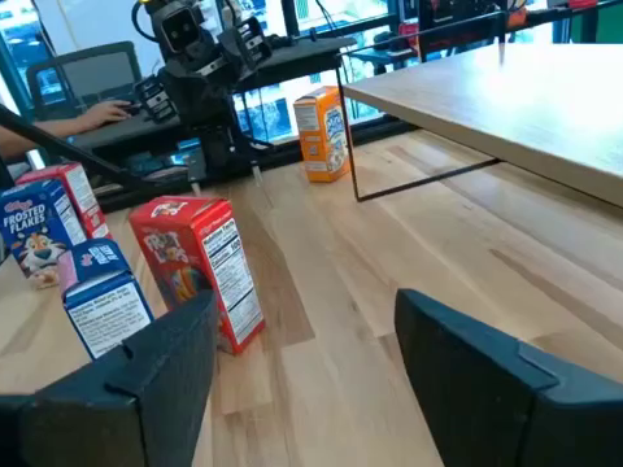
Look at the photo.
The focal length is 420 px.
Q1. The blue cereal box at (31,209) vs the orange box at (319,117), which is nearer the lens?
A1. The blue cereal box.

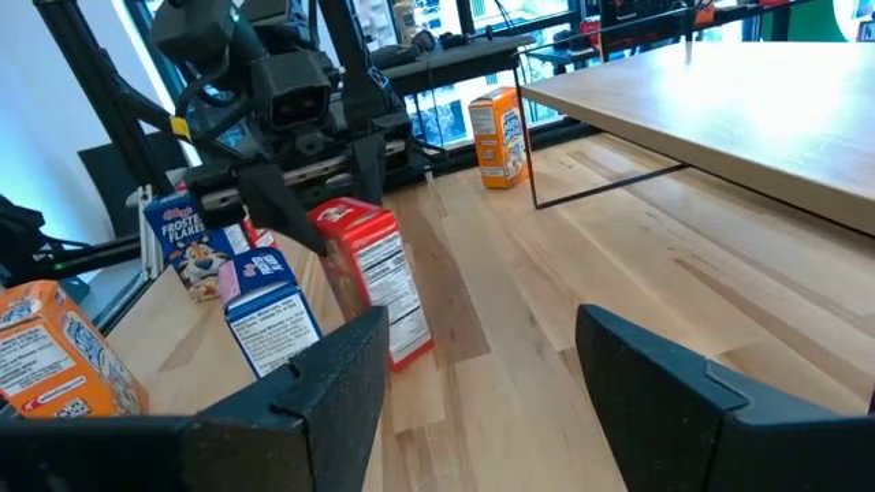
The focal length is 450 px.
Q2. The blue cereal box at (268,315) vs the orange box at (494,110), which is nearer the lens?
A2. The blue cereal box.

